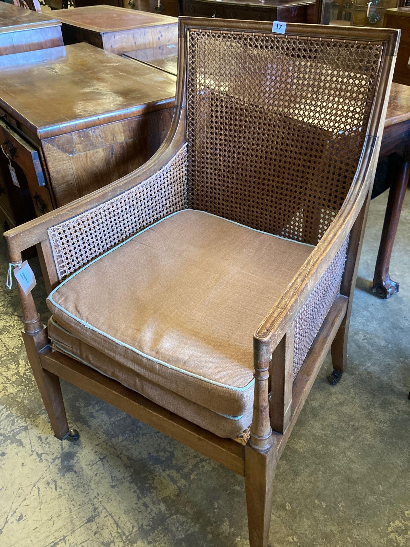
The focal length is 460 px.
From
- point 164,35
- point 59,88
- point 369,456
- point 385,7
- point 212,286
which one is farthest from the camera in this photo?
point 385,7

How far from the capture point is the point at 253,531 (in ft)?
3.16

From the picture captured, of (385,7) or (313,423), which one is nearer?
(313,423)

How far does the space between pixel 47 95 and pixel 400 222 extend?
5.58 feet

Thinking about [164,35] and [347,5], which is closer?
[164,35]

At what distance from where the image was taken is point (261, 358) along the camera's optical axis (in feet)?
2.29

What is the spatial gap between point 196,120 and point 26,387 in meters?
1.01

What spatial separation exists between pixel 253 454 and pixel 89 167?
3.02 feet

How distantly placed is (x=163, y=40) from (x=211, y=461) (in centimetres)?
177

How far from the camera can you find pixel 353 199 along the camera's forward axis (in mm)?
1025

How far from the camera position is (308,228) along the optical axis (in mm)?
1240

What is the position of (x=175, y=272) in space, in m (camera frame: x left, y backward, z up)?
(0.07, -1.12, 0.00)

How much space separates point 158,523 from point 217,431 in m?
0.41

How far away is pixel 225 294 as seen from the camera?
1.04 metres

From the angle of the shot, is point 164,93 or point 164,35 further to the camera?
point 164,35

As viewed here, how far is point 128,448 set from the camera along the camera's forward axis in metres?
1.32

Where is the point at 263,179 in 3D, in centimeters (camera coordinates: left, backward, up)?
(-16, -127, 26)

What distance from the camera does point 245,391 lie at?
2.72 feet

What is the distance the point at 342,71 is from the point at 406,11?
6.61 ft

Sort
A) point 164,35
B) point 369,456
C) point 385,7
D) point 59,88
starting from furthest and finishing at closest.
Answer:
1. point 385,7
2. point 164,35
3. point 59,88
4. point 369,456

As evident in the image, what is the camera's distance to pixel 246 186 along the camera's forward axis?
1308 millimetres

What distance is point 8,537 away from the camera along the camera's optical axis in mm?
1119

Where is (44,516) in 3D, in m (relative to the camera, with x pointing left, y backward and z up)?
(0.40, -1.16, -0.61)
